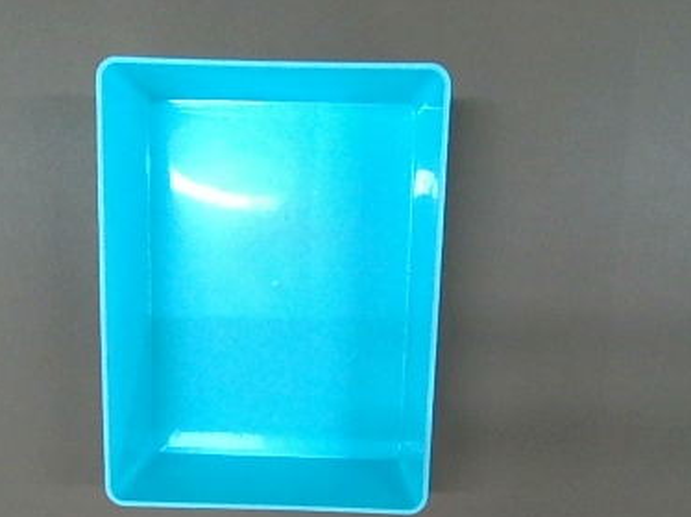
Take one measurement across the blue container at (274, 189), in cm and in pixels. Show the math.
Real size ≈ 32.5 cm
Edge pixels: (263, 507), (274, 62)
Size in the image = √((274 - 263)² + (507 - 62)²) = 445 px
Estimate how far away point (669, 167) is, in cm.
59.0
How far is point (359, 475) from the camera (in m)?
0.60
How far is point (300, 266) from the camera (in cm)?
60.7
